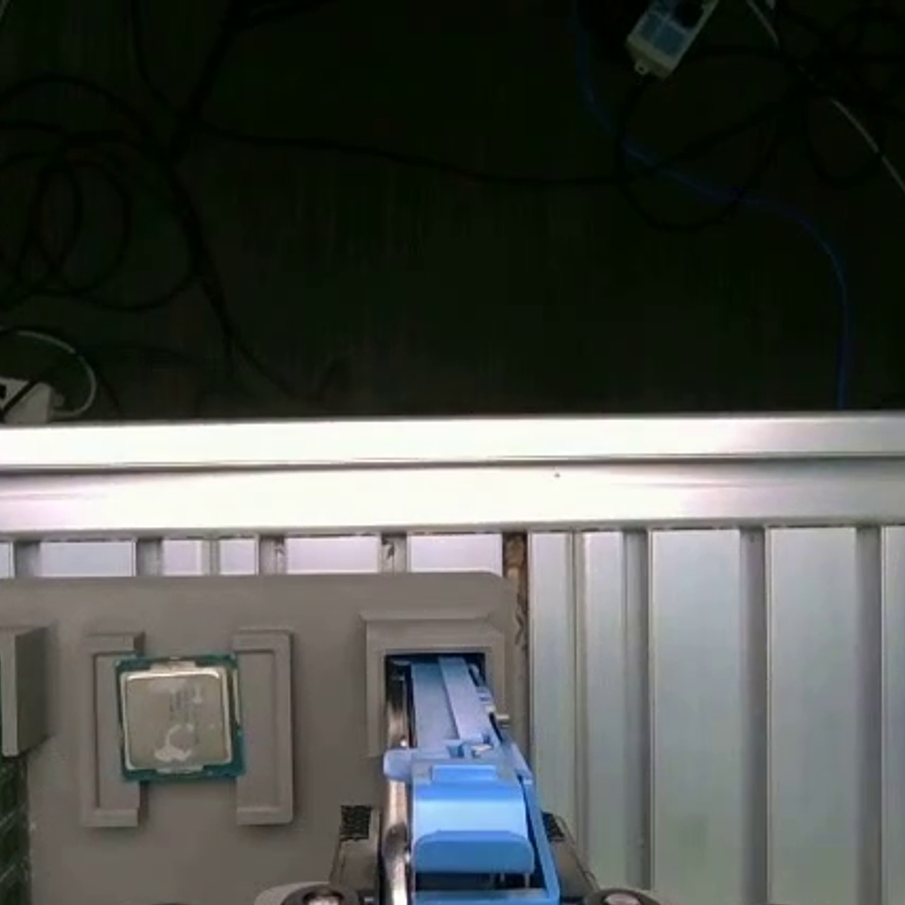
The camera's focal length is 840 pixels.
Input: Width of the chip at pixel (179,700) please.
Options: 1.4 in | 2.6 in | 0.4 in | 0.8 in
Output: 1.4 in
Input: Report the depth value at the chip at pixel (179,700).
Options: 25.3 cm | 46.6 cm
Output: 25.3 cm
